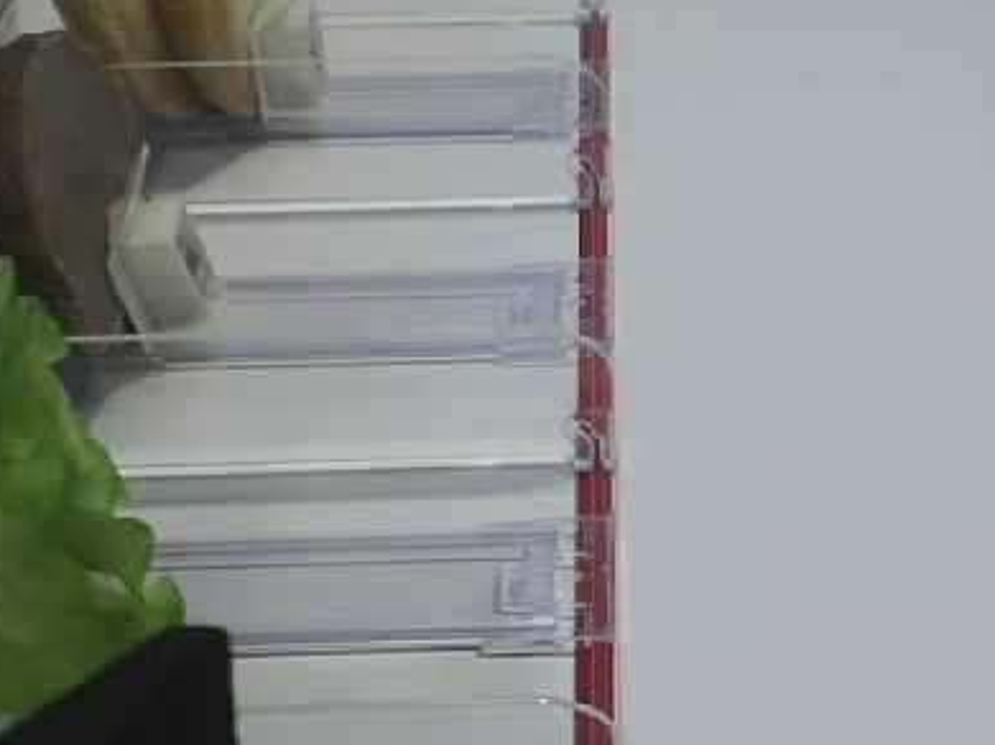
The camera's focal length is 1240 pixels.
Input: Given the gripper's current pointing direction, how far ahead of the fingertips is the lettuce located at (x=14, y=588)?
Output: ~0.141 m
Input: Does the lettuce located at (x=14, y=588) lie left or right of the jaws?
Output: Left
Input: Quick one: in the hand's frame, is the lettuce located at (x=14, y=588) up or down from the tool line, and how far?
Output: 0.064 m down
